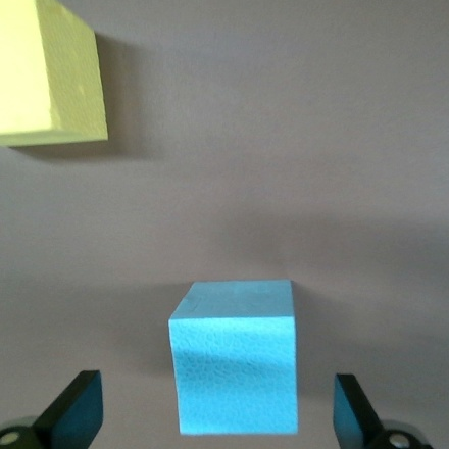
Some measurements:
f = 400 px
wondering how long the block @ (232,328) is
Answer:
about 8 centimetres
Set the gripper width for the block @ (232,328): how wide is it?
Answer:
about 6 centimetres
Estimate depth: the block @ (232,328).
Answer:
about 18 centimetres
